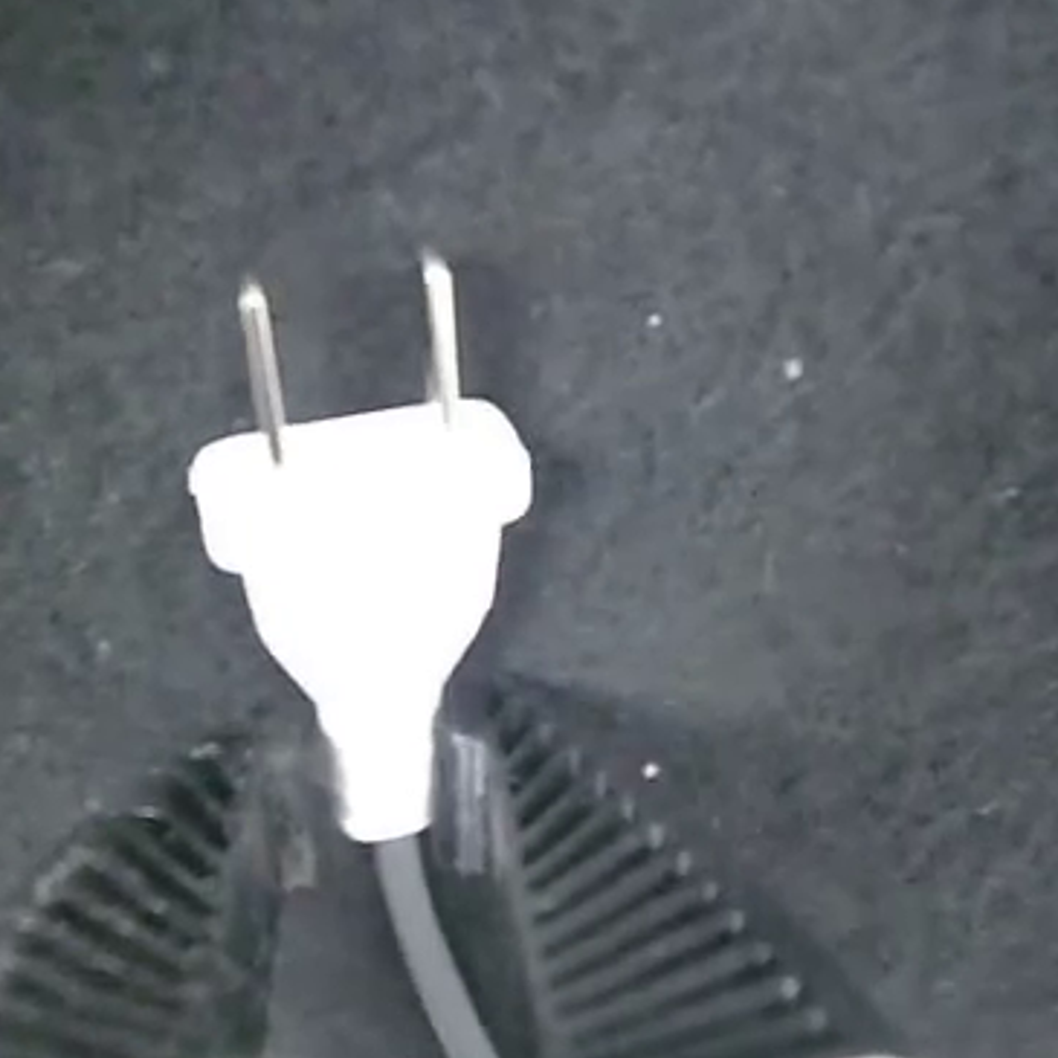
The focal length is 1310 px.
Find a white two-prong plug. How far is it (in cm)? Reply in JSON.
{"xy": [363, 549], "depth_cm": 10.5}
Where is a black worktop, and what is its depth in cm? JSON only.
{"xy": [1004, 305], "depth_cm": 10.4}
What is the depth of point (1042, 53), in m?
0.10
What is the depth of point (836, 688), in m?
0.12
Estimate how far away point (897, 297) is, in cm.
10.4
